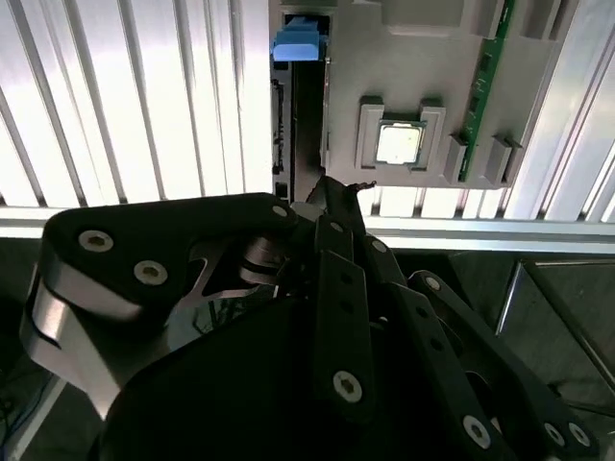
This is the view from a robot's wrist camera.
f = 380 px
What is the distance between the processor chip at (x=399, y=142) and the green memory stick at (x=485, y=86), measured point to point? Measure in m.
Approx. 0.071 meters

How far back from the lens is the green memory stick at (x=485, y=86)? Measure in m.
Approx. 0.268 meters

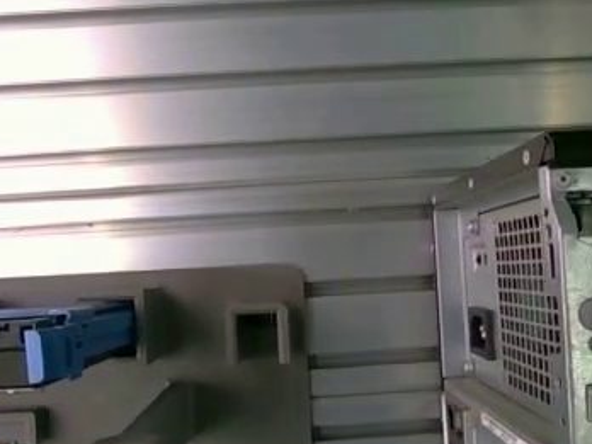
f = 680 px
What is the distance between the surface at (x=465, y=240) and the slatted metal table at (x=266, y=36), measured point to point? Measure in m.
Approx. 0.158 meters

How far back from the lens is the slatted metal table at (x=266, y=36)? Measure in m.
Approx. 0.382 meters

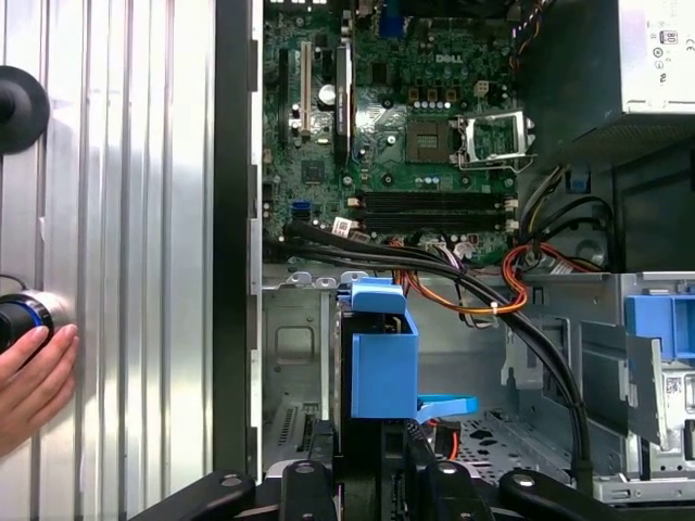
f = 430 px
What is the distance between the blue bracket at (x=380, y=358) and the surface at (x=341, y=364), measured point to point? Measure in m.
Approx. 0.015 meters

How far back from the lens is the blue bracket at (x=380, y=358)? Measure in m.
Approx. 0.126 meters

